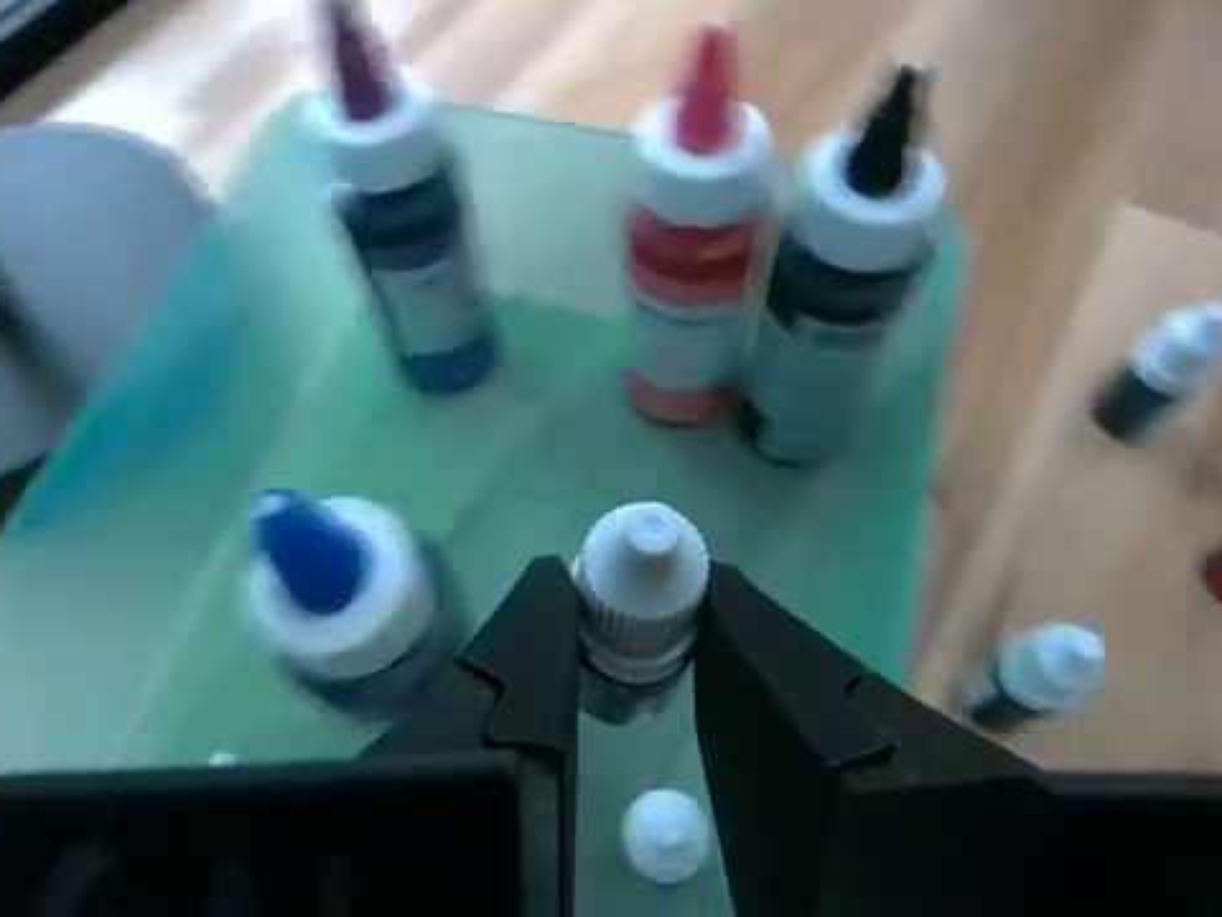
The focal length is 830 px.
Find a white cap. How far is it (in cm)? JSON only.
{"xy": [645, 559], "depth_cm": 9.1}
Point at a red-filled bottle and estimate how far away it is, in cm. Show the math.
Pixel: (703, 192)
Endpoints: (627, 225), (765, 225)
Size in pixels = 765 - 627 = 138 px
Actual size ~ 3.2 cm
Distance from the camera = focal length * actual size / size in pixels = 830 * 3.2 / 138 = 19.2 cm
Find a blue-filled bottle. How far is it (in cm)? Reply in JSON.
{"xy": [375, 118], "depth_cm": 18.2}
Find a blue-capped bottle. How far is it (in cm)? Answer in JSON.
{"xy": [347, 615], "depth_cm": 15.6}
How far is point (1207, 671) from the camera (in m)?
0.217
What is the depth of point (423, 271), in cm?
20.9
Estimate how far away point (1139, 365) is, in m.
0.226
